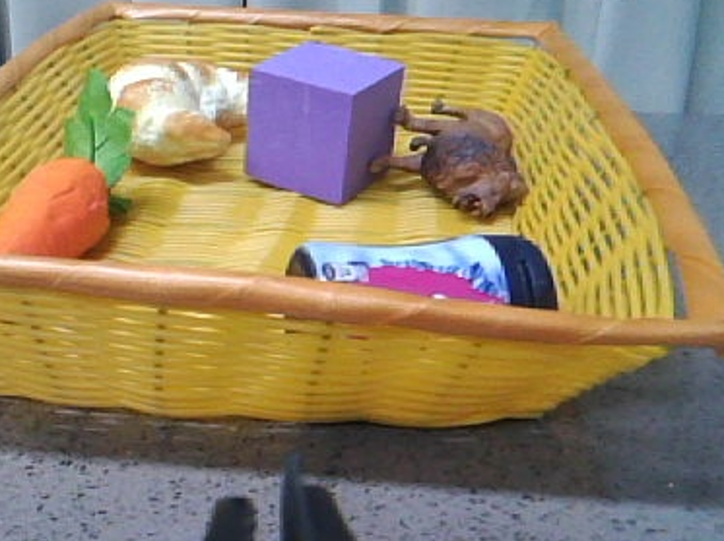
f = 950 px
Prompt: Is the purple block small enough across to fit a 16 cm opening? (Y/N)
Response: Y

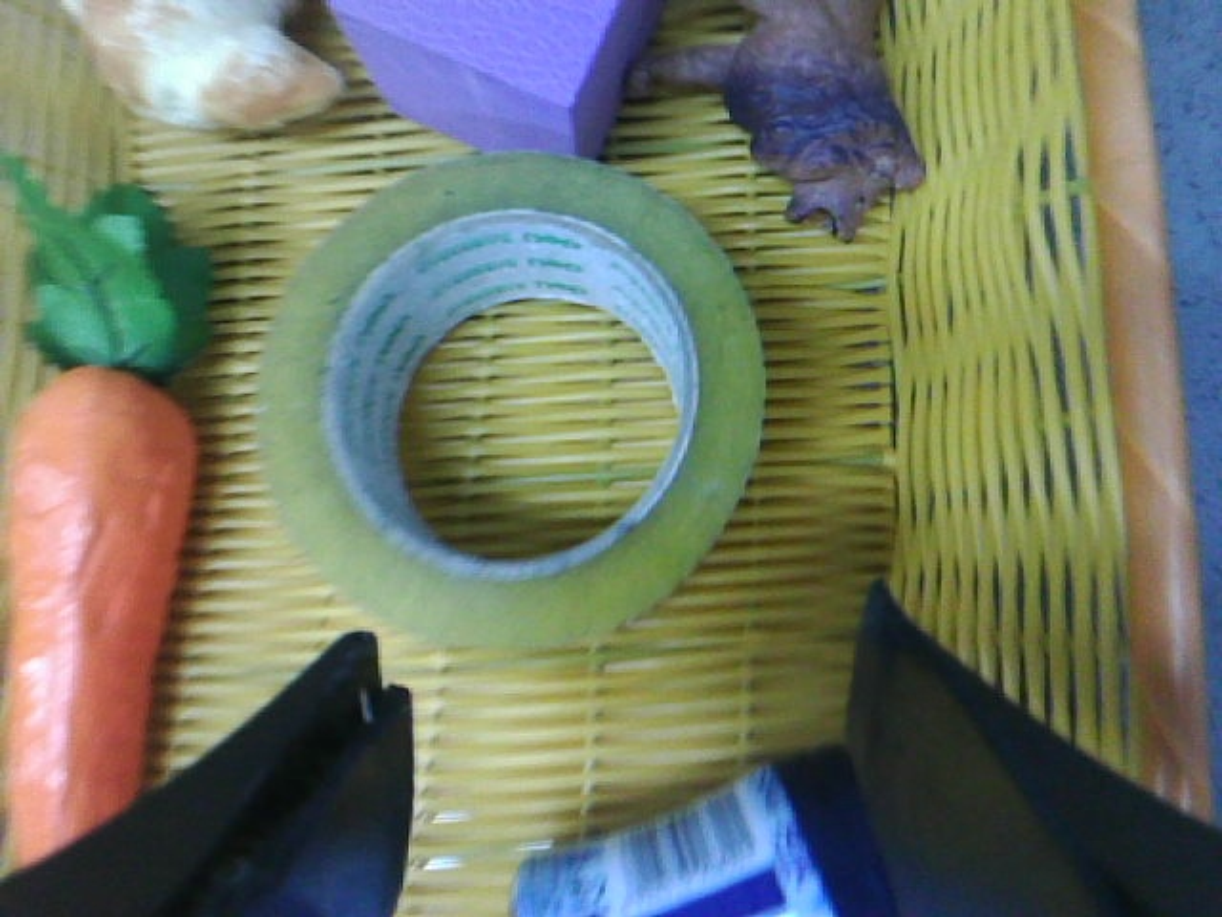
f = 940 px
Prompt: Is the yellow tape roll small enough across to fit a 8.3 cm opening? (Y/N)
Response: N

